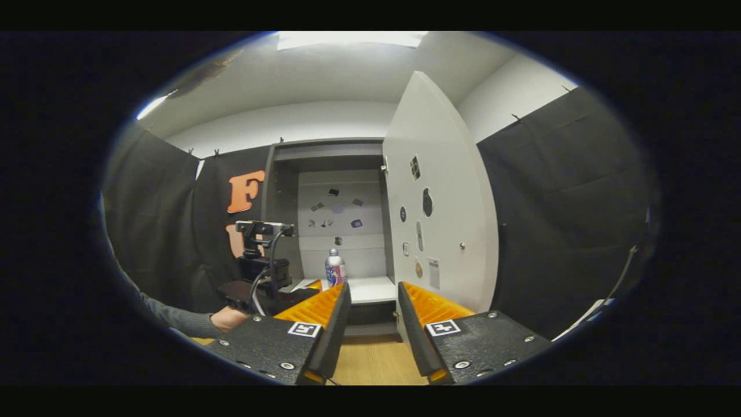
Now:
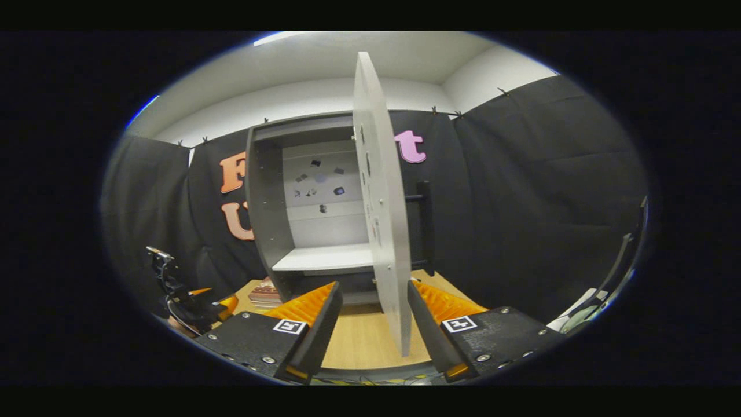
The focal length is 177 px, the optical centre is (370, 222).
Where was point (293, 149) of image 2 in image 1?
[311, 174]
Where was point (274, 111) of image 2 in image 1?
[291, 131]
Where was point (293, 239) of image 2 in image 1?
[303, 269]
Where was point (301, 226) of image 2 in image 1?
[313, 257]
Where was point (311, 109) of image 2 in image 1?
[327, 133]
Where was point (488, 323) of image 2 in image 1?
on the gripper
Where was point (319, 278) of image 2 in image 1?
hidden
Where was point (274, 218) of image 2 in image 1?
[287, 247]
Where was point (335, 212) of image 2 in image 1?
[351, 245]
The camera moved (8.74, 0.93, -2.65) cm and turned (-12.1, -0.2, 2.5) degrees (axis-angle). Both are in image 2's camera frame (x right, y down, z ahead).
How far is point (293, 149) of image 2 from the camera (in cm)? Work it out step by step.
Same point in image 1: (311, 174)
Lens distortion: too large to triangulate
Estimated depth ≈ 76.9 cm
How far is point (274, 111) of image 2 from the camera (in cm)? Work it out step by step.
Same point in image 1: (291, 131)
Lens distortion: too large to triangulate
Estimated depth ≈ 82.1 cm
